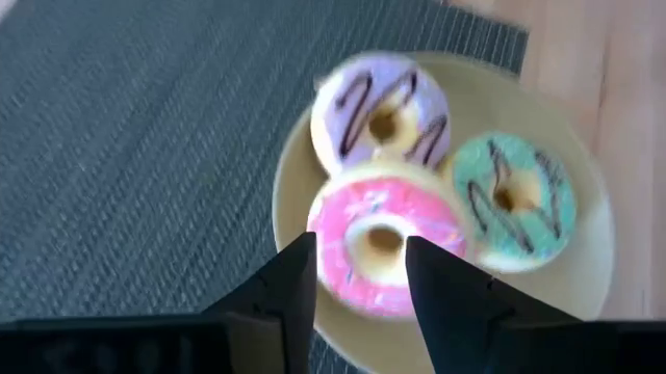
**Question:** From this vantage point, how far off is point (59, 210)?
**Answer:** Approximately 0.208m.

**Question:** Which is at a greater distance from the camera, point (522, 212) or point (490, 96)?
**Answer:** Point (490, 96).

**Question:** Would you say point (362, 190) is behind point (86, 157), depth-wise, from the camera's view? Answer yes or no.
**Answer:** No.

